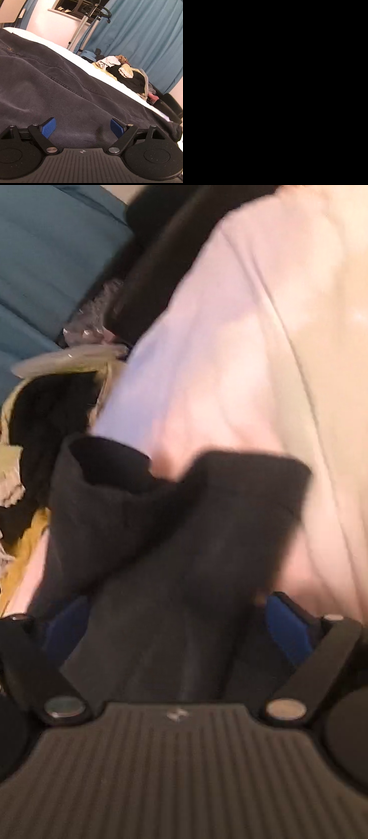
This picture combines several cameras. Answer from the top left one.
Of the point at (142, 57) and the point at (139, 17), the lower depth value goes to the point at (139, 17).
Looking through the camera, the point at (80, 35) is about 113.7 cm away.
Of the point at (88, 6) and the point at (126, 12), the lower depth value goes to the point at (88, 6).
The image puts the point at (112, 24) at a depth of 115.1 cm.
The point at (152, 50) appears at a camera distance of 126.6 cm.
